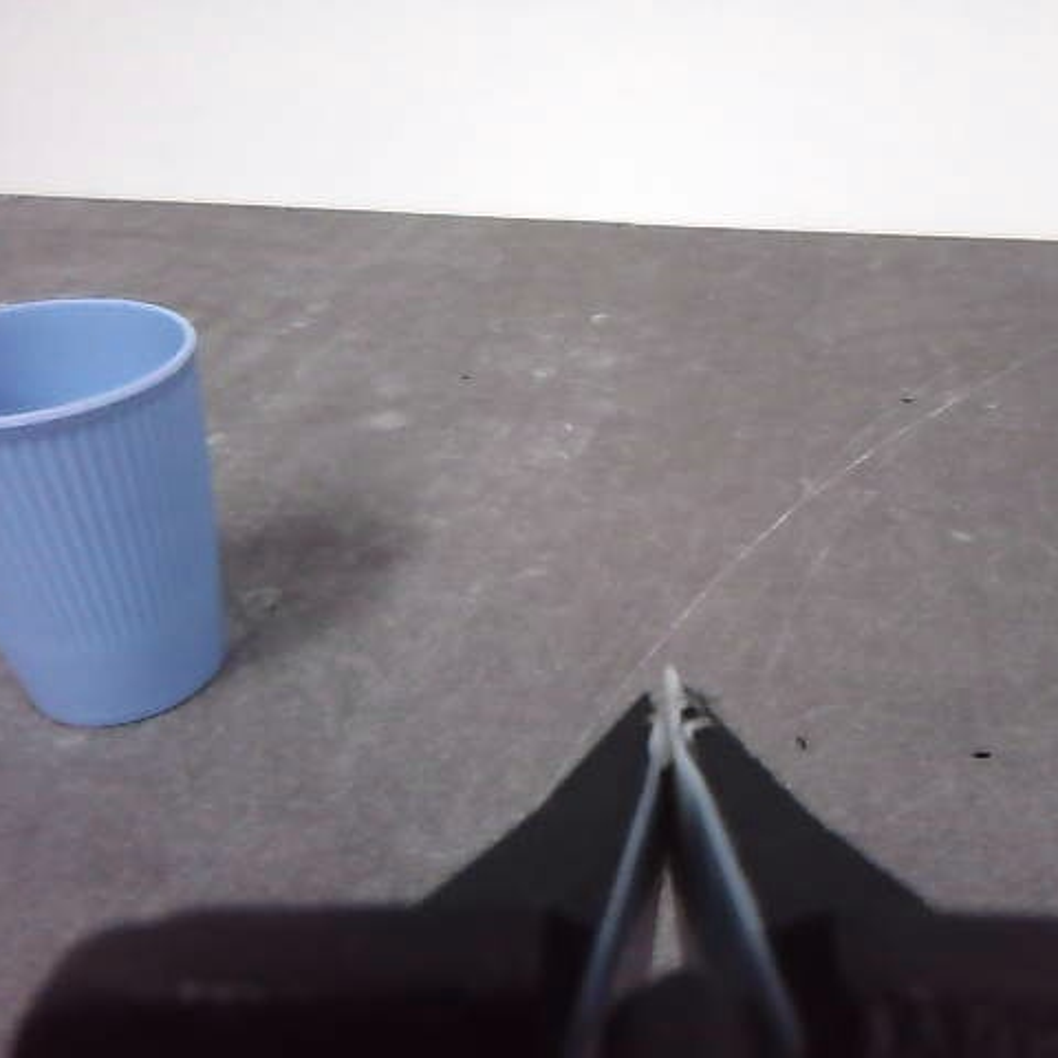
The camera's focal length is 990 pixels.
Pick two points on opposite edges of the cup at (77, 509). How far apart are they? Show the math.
Real size ≈ 12.6 cm
Opposite edges: (57, 299), (99, 723)
Size in the image = √((99 − 57)² + (723 − 299)²) = 426 px
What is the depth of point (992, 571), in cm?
36.9
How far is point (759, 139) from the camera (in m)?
0.690
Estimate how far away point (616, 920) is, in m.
0.087
